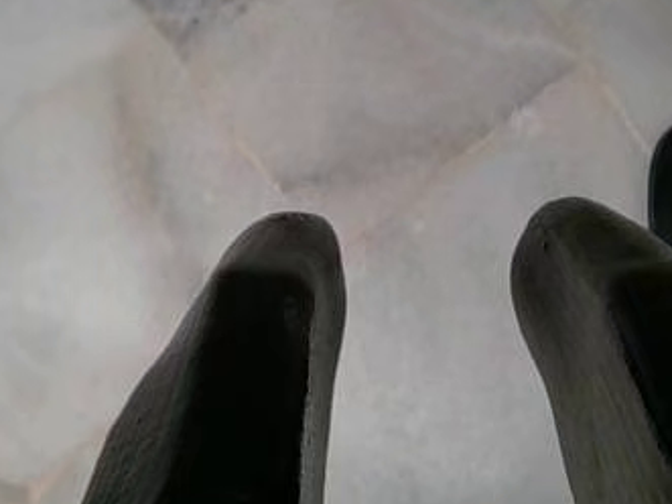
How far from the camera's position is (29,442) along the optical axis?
0.802 metres

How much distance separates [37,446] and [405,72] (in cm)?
49.3

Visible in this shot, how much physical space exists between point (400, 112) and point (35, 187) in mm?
354

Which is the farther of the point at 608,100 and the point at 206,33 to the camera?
the point at 206,33

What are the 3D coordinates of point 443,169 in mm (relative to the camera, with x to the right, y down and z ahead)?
(87, -67, 650)

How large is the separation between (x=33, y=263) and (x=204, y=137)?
0.212 metres

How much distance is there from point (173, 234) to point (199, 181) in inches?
2.11

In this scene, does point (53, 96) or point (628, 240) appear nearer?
point (628, 240)

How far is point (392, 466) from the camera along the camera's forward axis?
693 millimetres

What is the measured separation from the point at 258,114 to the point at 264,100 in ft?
0.043

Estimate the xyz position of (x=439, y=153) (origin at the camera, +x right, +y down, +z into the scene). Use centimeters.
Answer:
(8.4, -8.0, 64.9)

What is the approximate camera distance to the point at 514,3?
618mm

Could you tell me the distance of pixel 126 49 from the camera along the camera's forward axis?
72.1 centimetres

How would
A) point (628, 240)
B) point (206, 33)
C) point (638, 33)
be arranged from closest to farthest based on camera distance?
point (628, 240)
point (638, 33)
point (206, 33)

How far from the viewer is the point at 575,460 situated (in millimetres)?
84

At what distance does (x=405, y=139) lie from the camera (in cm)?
65.6

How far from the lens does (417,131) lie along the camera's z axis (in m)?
0.652

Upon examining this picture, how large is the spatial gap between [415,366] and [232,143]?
9.58 inches

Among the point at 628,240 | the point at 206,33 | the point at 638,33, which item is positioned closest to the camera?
the point at 628,240

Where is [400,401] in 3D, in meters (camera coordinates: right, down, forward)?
(0.054, 0.121, 0.683)

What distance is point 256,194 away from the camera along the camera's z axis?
0.699m

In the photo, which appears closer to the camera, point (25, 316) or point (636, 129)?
point (636, 129)

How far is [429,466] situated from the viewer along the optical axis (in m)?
0.684
